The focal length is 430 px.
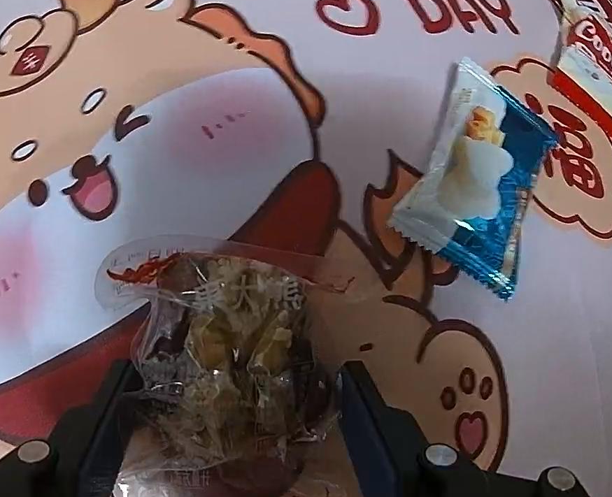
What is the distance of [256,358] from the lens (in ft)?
0.292

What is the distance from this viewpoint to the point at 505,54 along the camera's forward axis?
175 mm

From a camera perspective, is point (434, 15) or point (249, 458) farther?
point (434, 15)

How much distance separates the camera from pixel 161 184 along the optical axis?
134mm

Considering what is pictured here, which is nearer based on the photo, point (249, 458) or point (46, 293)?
point (249, 458)

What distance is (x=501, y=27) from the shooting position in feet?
0.593

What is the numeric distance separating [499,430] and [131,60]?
191 mm

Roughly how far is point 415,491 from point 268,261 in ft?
0.269

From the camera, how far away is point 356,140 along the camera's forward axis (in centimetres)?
14.9

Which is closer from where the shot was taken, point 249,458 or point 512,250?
point 249,458

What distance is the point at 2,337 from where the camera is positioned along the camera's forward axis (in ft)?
0.369

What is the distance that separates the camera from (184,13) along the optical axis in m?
0.154

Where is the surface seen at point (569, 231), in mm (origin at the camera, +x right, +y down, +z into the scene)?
(111, -8, 155)

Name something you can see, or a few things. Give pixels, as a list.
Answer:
- clear-wrapped brown nut snack [235,355]

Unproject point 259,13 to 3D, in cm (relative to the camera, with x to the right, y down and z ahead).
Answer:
(-1.6, -9.7, 15.9)

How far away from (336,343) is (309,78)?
9.5cm

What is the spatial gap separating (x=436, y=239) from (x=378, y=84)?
0.215ft

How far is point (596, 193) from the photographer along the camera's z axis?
16.4cm
